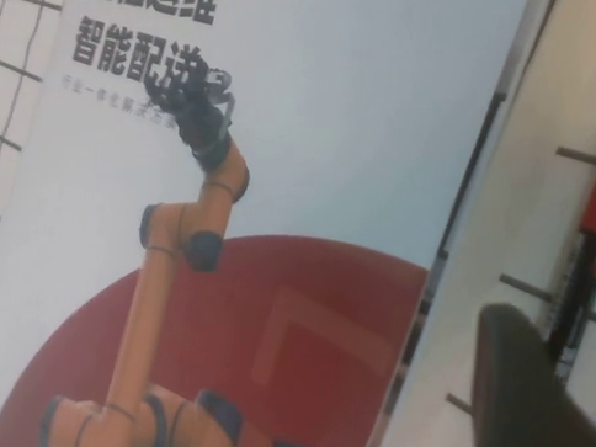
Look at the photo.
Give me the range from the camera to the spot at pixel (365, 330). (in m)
approximately 0.201 m

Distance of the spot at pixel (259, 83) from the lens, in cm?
approximately 24.0 cm

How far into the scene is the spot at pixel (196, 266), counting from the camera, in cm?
approximately 24.8 cm

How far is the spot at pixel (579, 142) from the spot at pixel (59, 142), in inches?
approximately 8.0 in

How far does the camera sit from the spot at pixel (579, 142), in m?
approximately 0.209 m

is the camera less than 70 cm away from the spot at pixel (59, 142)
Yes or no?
yes

